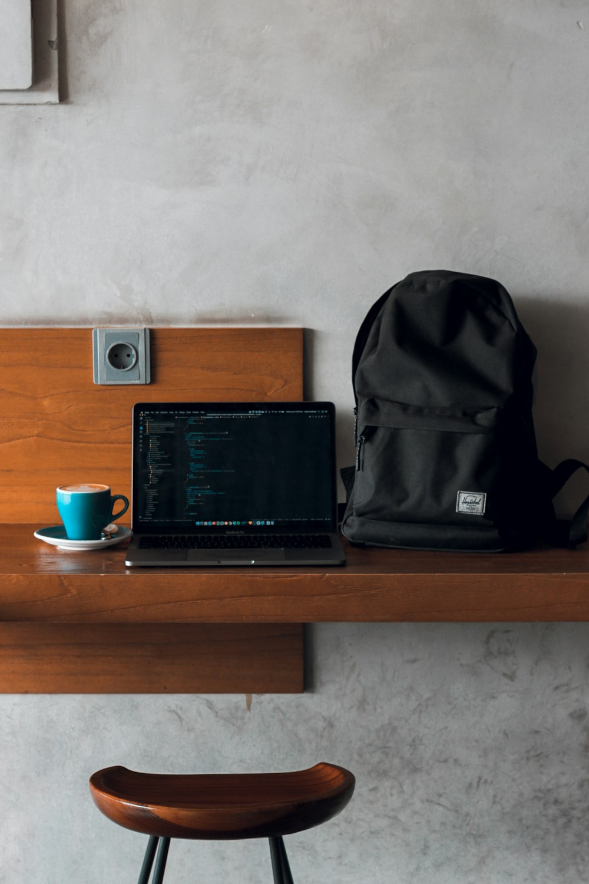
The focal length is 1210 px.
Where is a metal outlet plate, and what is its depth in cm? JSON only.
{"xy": [121, 355], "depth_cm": 194.4}
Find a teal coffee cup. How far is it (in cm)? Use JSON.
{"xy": [88, 509], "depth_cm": 177.3}
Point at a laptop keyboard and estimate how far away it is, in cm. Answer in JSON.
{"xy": [238, 541], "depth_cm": 175.3}
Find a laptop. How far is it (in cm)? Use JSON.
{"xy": [233, 484], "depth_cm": 185.4}
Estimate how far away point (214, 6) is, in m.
1.927
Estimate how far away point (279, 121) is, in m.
1.937
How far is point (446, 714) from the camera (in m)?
1.988
